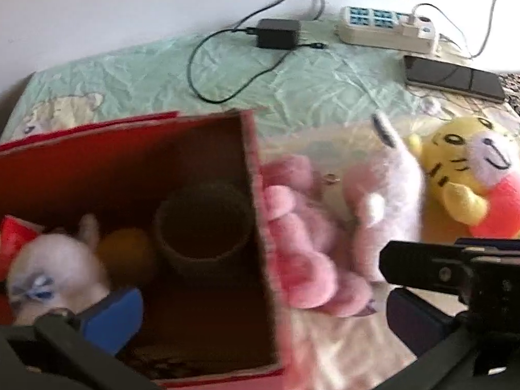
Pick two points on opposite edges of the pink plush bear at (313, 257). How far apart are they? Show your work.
Real size ≈ 14.3 cm
Edges: (273, 161), (338, 316)
Size in the image = √((338 − 273)² + (316 − 161)²) = 168 px
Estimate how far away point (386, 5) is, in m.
0.65
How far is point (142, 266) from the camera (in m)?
0.29
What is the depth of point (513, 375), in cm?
6.0
